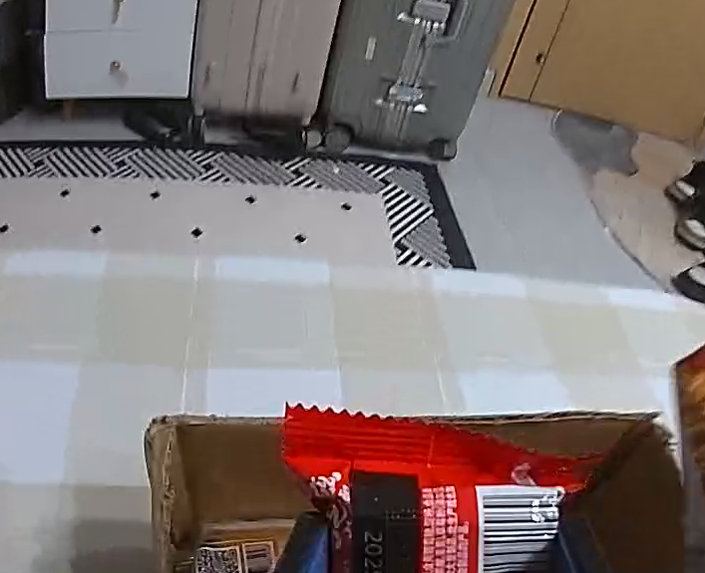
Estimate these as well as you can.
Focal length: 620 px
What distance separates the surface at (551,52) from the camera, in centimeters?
194 centimeters.
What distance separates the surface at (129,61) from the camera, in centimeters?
135 centimeters.
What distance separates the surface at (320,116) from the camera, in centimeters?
156 centimeters.
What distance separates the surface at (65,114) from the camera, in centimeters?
148 centimeters.
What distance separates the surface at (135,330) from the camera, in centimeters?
43 centimeters.
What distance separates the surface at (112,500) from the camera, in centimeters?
32 centimeters.
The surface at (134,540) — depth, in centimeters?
30 centimeters.
